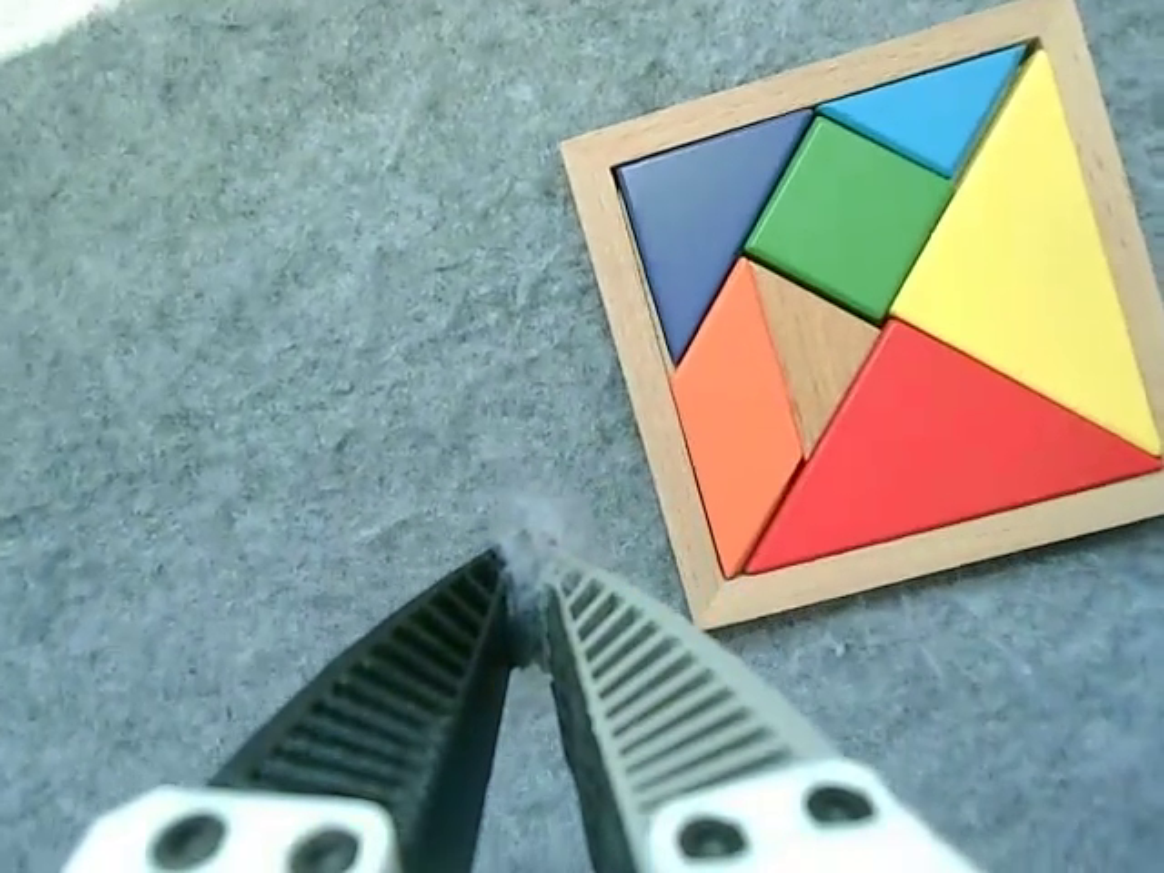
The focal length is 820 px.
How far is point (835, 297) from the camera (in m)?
0.187
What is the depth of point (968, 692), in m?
0.192
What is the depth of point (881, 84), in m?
0.187
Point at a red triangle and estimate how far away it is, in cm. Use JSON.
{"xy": [928, 457], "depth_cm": 18.5}
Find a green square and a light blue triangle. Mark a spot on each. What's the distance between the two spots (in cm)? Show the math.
Green square: at (846, 208), depth ≈ 18.6 cm
Light blue triangle: at (937, 100), depth ≈ 18.5 cm
Difference in the image plane ≈ 3.1 cm
Depth difference = 18.6 - 18.5 = 0.1 cm
Total distance = √(difference in the image plane² + depth difference²) = √(3.1² + 0.1²) = 3.1 cm
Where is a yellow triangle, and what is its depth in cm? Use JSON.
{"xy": [1028, 273], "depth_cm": 18.3}
